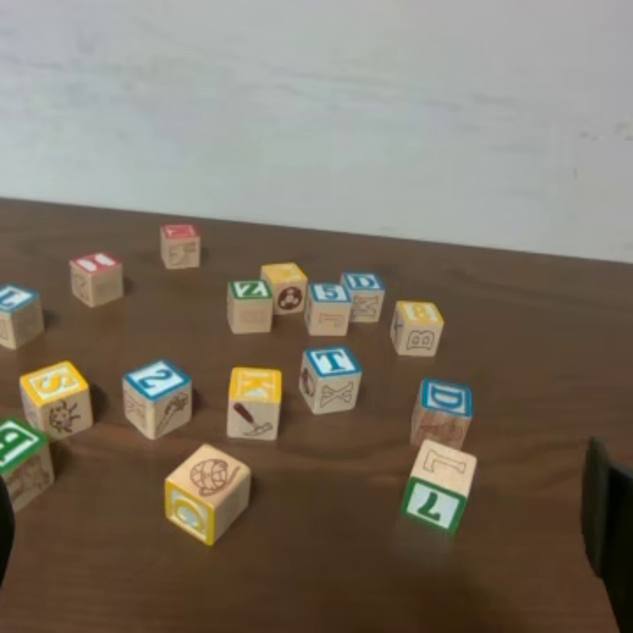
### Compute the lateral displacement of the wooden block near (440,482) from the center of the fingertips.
74 mm right

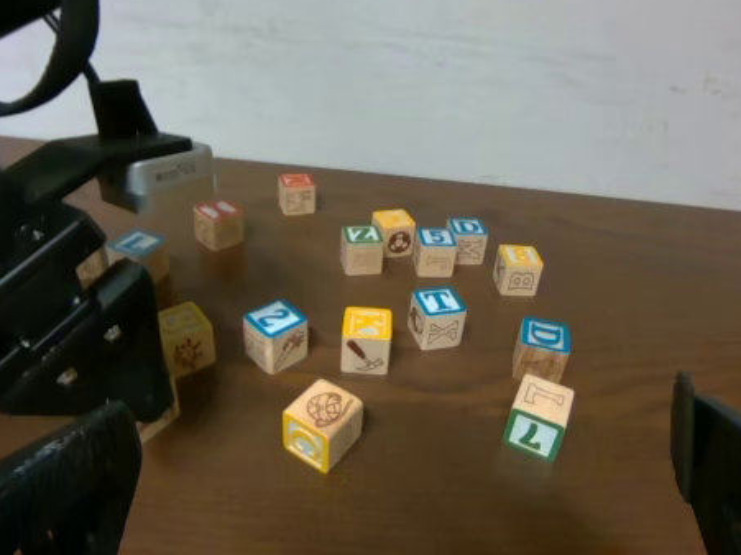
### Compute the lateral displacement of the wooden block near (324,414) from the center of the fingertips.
40 mm left

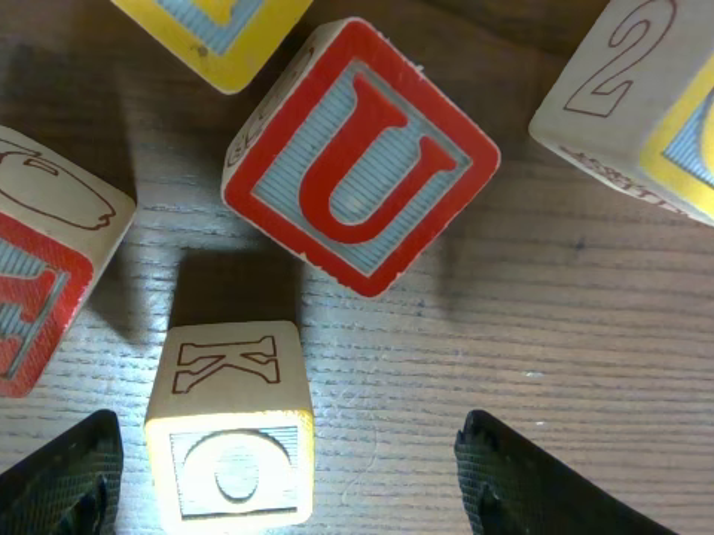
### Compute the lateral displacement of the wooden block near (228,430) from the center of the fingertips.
9 mm left

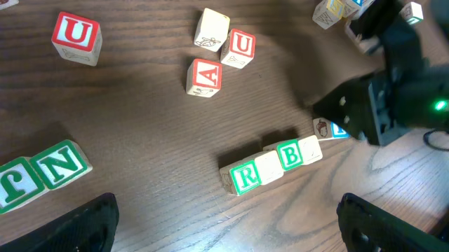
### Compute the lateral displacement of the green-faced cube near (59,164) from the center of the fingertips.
127 mm left

